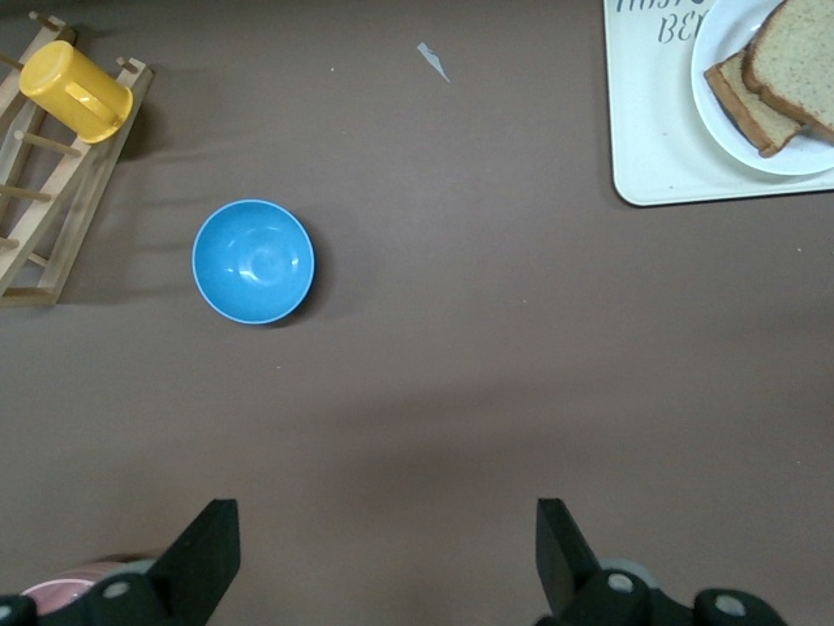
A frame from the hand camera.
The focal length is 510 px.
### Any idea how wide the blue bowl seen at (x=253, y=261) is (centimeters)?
13.2 cm

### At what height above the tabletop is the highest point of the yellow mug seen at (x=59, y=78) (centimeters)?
11.8 cm

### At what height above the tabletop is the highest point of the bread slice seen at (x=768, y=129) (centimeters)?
3.6 cm

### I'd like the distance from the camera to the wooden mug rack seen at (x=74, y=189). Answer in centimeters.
58.0 cm

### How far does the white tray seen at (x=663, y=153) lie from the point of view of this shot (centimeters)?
57.1 cm

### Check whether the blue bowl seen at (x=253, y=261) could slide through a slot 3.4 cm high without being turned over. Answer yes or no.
No

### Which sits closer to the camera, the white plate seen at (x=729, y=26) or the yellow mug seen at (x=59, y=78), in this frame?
The yellow mug

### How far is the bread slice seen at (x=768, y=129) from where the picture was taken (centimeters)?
53.0 cm

